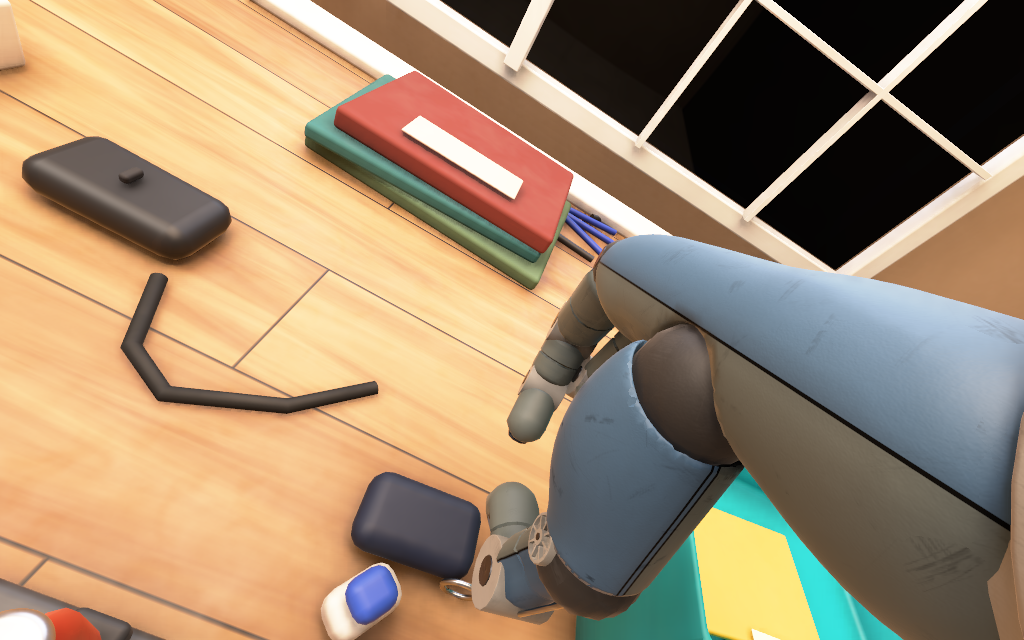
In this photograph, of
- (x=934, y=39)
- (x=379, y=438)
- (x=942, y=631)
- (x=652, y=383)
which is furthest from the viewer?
(x=934, y=39)

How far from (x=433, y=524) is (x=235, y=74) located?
2.006 feet

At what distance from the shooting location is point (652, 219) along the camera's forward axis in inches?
49.99

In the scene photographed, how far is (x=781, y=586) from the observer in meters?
0.443

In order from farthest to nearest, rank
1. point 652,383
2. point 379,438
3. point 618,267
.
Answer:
point 379,438 → point 618,267 → point 652,383

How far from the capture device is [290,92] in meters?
0.600

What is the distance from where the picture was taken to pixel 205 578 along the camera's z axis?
0.254m

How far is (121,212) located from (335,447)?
0.246 m

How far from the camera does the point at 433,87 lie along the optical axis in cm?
66.5

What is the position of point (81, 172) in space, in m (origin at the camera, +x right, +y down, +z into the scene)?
(-0.333, -0.114, 0.337)

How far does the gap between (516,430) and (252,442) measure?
0.196 m

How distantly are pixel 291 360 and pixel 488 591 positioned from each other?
26.4 centimetres

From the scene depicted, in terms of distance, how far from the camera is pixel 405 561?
29.3 centimetres

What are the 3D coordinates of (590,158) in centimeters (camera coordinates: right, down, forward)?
(21.6, -44.4, 119.8)

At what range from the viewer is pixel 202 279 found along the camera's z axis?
36.8 centimetres

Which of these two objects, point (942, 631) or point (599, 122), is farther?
point (599, 122)

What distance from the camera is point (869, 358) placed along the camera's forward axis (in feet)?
0.238

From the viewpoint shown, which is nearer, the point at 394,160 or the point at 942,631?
the point at 942,631

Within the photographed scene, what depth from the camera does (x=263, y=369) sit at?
1.133ft

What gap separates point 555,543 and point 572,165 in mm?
1203

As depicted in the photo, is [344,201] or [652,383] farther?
[344,201]

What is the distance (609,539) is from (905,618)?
66 millimetres

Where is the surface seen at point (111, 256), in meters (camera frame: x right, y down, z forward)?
(-0.315, -0.050, 0.344)
